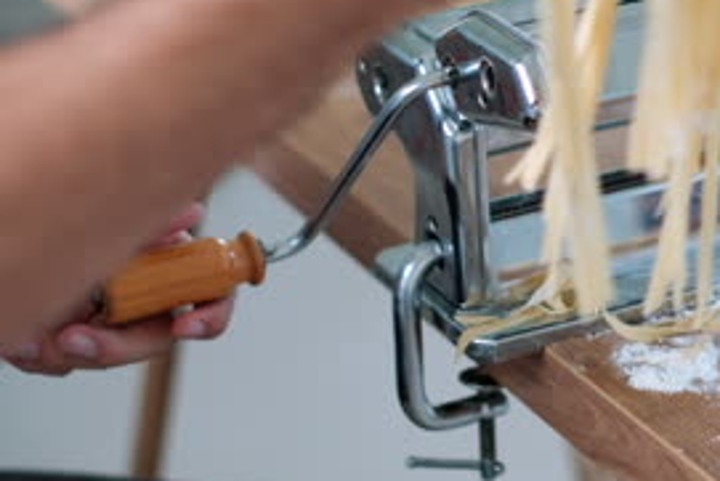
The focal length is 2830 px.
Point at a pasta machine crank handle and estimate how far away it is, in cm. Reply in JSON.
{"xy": [245, 251], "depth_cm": 103.9}
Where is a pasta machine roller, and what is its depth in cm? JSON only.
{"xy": [500, 224], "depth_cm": 107.7}
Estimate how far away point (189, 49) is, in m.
0.781
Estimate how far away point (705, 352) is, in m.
1.035
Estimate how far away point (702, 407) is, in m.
1.001
